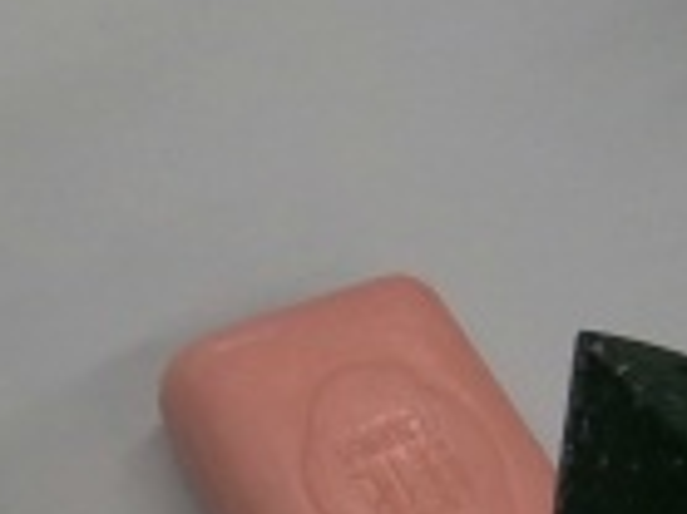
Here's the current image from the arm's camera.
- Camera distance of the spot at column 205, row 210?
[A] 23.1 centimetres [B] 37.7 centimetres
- A
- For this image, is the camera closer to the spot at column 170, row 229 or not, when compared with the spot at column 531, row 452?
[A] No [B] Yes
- A
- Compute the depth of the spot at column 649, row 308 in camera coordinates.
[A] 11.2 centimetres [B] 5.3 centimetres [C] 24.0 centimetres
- C
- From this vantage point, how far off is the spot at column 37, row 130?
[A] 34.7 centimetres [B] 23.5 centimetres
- B
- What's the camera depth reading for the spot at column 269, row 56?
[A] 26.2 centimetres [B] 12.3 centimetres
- A
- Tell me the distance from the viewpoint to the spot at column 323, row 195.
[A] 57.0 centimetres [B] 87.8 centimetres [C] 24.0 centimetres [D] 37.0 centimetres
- C
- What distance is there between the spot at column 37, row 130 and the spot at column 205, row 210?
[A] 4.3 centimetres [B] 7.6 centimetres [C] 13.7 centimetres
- A
